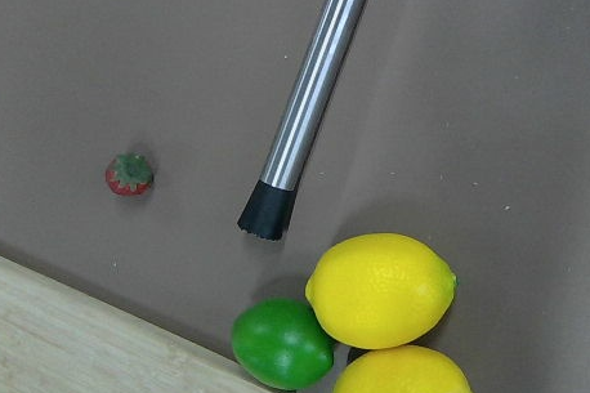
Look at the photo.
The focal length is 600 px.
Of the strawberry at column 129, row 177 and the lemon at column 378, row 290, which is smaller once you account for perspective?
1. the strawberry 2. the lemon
1. the strawberry
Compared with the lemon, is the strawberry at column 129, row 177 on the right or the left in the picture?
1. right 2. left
2. left
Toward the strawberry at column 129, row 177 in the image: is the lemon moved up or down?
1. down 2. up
2. up
